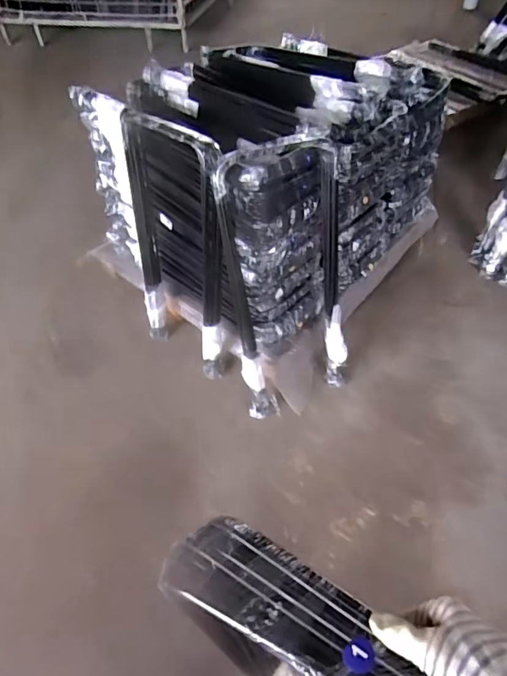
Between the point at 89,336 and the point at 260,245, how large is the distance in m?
1.067

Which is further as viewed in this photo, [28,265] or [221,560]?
[28,265]

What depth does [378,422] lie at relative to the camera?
5.458 ft

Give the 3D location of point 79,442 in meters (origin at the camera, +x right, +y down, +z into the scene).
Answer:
(-0.590, 0.353, 1.610)

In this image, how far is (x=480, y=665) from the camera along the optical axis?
319 millimetres

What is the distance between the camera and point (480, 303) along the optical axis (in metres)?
2.052

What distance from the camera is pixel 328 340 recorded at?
164.7cm

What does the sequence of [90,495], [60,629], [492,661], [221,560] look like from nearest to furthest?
[492,661], [221,560], [60,629], [90,495]

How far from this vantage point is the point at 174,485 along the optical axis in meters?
1.548

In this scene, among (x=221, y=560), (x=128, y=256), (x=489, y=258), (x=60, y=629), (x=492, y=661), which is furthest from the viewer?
(x=489, y=258)

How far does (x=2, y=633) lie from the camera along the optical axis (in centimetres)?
131.2

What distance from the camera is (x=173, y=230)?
1696mm

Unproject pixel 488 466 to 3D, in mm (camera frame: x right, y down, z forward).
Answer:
(739, 404, 1498)

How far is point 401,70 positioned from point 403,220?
0.606 metres

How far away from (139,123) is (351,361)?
110.6 cm

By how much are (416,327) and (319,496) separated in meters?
0.828

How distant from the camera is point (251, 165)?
122.8 centimetres

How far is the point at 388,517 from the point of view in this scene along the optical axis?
4.781 feet

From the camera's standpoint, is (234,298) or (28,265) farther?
(28,265)

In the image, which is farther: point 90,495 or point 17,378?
point 17,378

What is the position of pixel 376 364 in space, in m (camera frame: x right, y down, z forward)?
(0.469, 0.099, 1.817)

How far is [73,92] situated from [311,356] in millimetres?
1249

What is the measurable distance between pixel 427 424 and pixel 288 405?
482 millimetres
